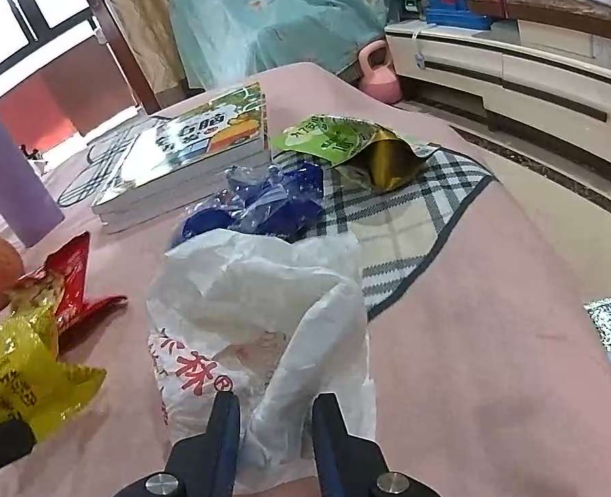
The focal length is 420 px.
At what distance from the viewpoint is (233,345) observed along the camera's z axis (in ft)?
0.449

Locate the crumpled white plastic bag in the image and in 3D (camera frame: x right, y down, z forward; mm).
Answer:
[263,319], at (-14, 24, 138)

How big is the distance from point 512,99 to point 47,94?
11.481 feet

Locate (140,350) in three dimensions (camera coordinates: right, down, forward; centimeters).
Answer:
(-9.3, 5.6, 21.9)

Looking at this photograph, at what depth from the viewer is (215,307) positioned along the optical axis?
135mm

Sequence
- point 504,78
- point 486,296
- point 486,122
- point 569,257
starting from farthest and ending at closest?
point 486,122, point 504,78, point 569,257, point 486,296

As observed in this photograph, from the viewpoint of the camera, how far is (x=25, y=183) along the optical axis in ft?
1.265

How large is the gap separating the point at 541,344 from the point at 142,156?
0.373 meters

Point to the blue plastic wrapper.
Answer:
[263, 203]

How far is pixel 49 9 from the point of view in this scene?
2706 millimetres

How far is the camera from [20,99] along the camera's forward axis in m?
2.852

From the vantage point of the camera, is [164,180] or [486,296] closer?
[486,296]

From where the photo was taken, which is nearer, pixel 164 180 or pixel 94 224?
pixel 164 180

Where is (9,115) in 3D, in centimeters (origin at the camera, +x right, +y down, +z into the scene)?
(-251.9, -125.2, 285.2)

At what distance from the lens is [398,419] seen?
14.3 cm

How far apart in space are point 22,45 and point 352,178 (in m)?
3.917

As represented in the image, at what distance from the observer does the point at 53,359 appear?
15.6cm

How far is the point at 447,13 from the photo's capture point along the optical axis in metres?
1.192

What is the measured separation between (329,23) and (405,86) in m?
0.389
